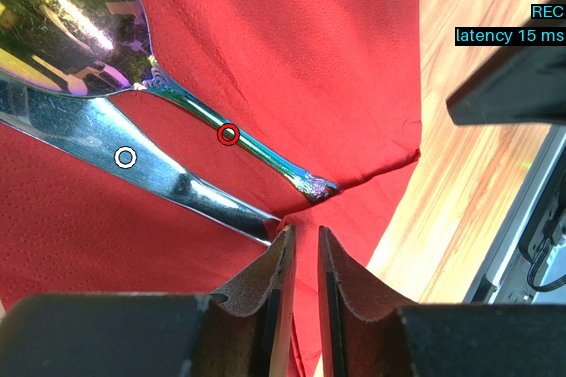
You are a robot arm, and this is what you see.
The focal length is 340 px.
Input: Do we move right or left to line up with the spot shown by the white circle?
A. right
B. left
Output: B.
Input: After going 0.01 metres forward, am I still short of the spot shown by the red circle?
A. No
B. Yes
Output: B.
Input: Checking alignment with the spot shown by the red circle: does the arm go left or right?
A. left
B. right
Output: A.
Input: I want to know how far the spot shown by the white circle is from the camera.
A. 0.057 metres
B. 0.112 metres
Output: B.
